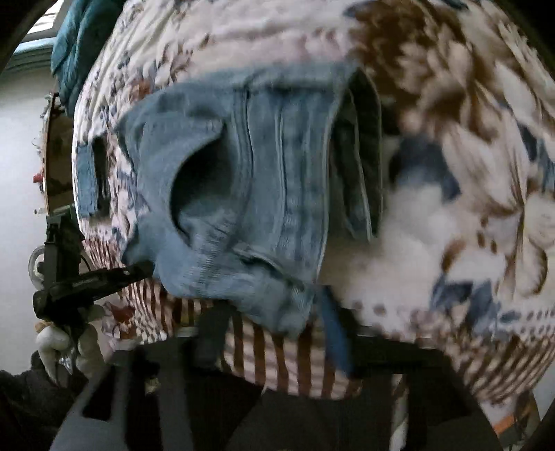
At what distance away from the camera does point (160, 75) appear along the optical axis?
0.732ft

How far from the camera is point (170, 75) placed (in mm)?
213

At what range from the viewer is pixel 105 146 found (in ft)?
1.199

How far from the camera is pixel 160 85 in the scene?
0.227 meters

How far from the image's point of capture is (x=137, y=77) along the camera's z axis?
0.838 ft

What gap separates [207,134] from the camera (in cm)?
13.4

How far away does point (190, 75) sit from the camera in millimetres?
195

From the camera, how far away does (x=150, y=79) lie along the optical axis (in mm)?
238
